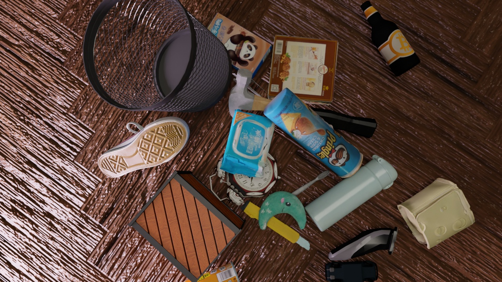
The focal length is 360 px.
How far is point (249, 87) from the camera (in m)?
0.798
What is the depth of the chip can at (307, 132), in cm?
75.4
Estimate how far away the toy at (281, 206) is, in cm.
78.8
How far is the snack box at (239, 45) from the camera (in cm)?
83.9
